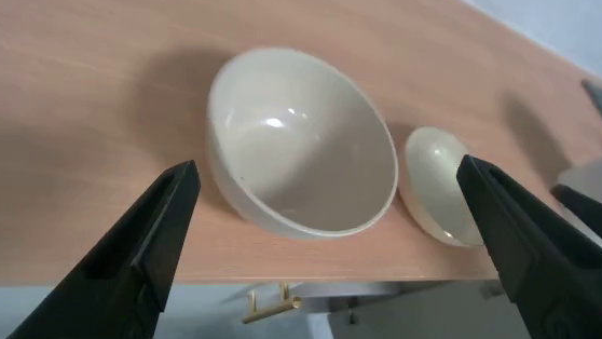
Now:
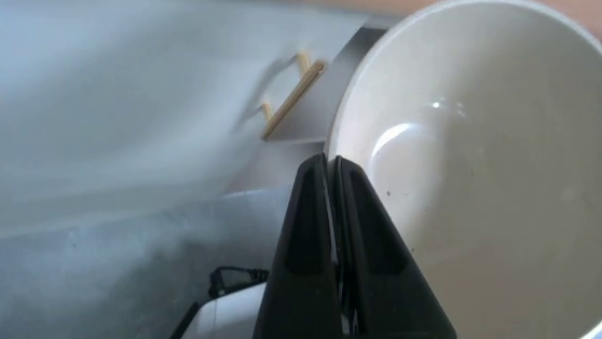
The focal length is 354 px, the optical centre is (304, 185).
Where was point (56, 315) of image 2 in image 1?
out of view
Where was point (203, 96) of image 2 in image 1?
[190, 296]
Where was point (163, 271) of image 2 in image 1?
out of view
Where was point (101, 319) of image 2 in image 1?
out of view
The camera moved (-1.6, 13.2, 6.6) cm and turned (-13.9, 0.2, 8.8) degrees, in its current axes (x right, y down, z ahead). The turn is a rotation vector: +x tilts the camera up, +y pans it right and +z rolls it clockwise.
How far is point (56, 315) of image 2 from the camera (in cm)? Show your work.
In image 1: out of view, so can't triangulate
Depth by eye ≈ 71.8 cm
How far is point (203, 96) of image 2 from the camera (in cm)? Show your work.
In image 1: (190, 296)
Lens distortion: small
Corrected for the turn = (190, 296) rotated by (13.9, -0.2, -8.8) degrees = (205, 222)
Disparity in y = 222 − 96 = 126 px
Pixels from centre = 222 − 185 = 37 px
Depth = (focal length × move down − pixels from centre × move ahead) ÷ disparity = (354 × 13.2 − 37 × 6.6) ÷ 126 = (4672.8 − 244.2) ÷ 126 = 4428.6 ÷ 126 = 35.1 cm
